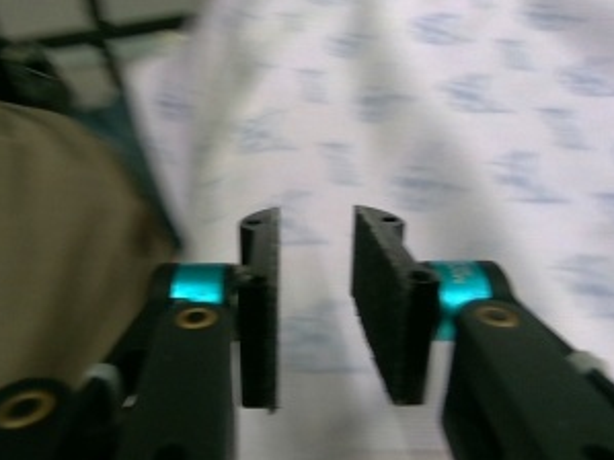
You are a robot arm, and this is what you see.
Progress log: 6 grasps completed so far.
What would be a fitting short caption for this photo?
Open gripper above patterned fabric
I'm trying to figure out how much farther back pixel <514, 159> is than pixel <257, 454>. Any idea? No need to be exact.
6 cm.
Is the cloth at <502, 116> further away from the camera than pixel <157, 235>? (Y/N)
N.
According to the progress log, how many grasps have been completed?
6 grasps
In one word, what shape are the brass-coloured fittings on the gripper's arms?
Round
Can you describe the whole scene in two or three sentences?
A black two-fingered gripper with teal bands is held open in the foreground. Behind it is a blurry white fabric-like surface with a repeated blue-grey print. A brownish, out-of-focus shape sits at the left edge, with dark bars above it.
